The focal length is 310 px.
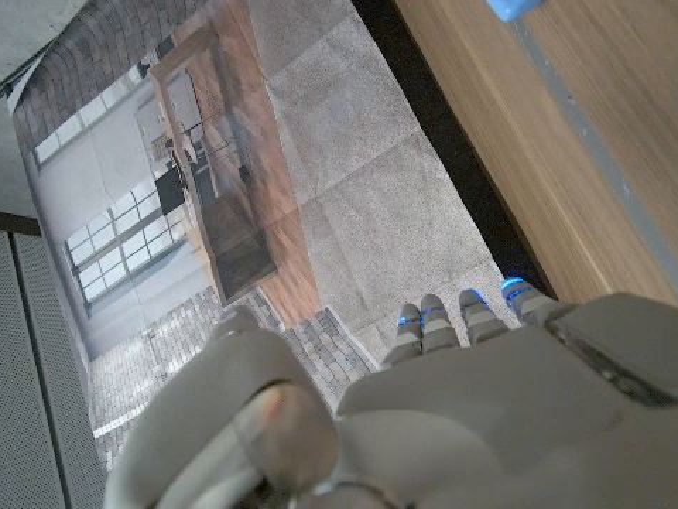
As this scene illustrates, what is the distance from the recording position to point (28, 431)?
99.4 cm

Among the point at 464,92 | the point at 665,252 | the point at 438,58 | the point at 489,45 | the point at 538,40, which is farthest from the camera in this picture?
the point at 438,58

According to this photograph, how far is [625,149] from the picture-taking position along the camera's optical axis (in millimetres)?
205

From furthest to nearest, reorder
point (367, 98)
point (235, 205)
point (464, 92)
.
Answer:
point (235, 205) → point (367, 98) → point (464, 92)

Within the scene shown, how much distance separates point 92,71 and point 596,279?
3.336ft

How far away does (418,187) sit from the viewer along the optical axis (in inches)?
19.11

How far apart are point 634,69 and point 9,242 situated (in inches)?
72.80

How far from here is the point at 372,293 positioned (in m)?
0.48

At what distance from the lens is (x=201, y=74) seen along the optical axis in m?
0.65

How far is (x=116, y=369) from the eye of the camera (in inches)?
24.45

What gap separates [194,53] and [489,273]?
2.242 feet

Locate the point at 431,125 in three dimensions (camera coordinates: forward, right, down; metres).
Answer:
(0.530, 0.157, -0.199)

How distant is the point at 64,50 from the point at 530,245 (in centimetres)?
107.9

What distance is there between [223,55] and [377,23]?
11.89 inches

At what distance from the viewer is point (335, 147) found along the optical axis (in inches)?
21.22

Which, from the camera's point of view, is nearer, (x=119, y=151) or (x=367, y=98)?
(x=367, y=98)

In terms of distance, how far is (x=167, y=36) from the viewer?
697 mm

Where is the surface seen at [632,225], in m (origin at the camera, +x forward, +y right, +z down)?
(0.228, 0.224, -0.020)

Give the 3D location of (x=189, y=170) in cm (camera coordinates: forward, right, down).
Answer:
(63.0, -28.6, -14.7)

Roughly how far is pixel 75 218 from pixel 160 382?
39.3 cm

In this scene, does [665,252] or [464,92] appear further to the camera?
[464,92]

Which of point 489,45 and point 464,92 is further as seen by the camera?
point 464,92

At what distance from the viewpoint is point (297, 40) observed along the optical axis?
589 mm
